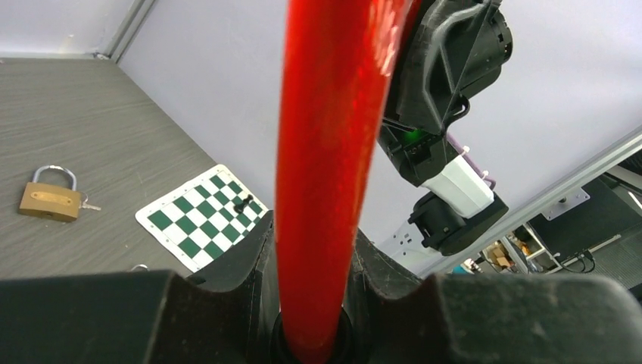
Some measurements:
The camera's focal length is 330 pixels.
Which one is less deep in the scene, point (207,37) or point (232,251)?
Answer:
point (232,251)
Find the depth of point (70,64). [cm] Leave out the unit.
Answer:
71.1
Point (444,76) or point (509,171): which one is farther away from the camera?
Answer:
point (509,171)
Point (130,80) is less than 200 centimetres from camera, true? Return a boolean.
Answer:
True
